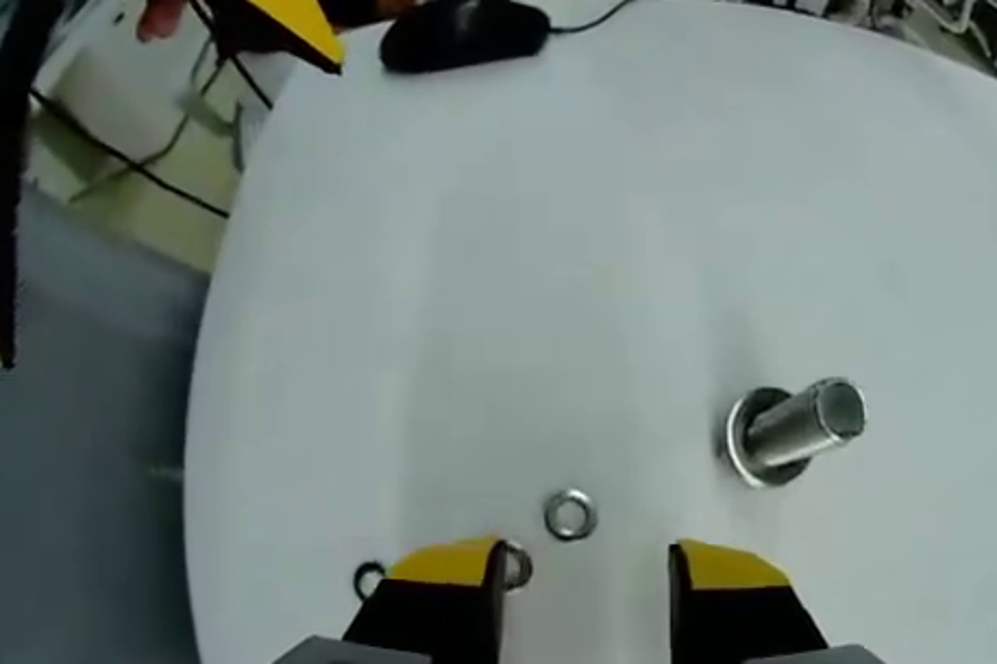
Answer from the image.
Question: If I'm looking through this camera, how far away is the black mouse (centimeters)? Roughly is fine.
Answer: 22

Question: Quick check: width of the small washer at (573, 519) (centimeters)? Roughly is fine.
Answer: 2

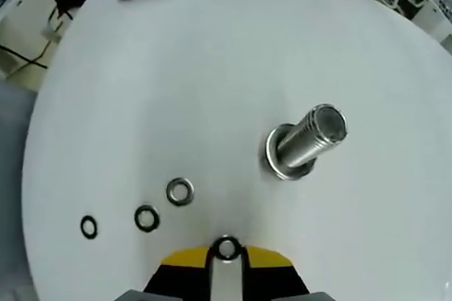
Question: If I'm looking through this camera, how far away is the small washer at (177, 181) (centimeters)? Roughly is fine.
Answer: 13

